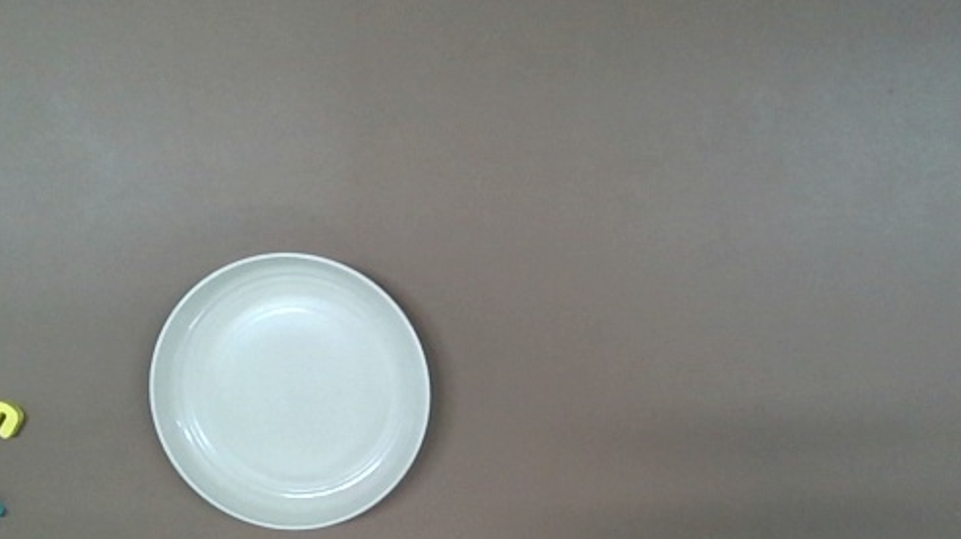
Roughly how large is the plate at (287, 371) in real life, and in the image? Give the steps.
Actual size ≈ 19.7 cm
Opposite edges: (150, 391), (428, 391)
Size in the image = 428 - 150 = 278 px
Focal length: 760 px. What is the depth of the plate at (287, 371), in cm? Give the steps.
Distance from the camera = focal length · actual size / size in the image = 760 · 19.7 / 278 = 53.9 cm
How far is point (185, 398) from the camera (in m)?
0.553
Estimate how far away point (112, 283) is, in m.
0.549
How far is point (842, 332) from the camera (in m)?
0.547
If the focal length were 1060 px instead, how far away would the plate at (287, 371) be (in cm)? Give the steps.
Distance from the camera = focal length · actual size / size in the image = 1060 · 19.7 / 278 = 75.1 cm
